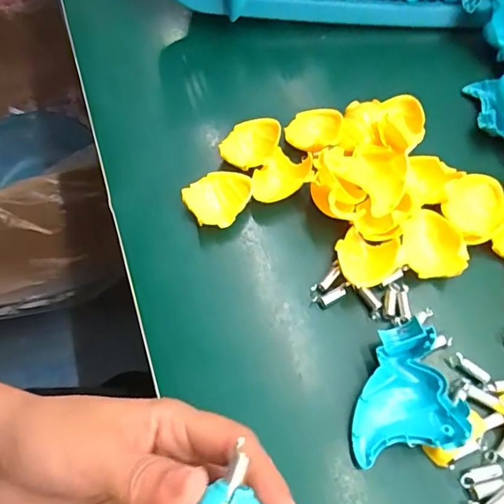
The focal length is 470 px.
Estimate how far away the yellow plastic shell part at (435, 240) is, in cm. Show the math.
Edge pixels: (426, 208), (426, 279)
Physical span ~ 4.4 cm
Span in the image = 279 - 208 = 71 px
Depth = focal length * physical span / span in the image = 470 * 4.4 / 71 = 29.1 cm
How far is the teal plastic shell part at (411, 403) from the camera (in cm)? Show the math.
Edge pixels: (415, 317), (362, 469)
Physical span ~ 8.6 cm
Span in the image = sqrt((415 - 362)**2 + (469 - 317)**2) = 161 px
Depth = focal length * physical span / span in the image = 470 * 8.6 / 161 = 25.1 cm
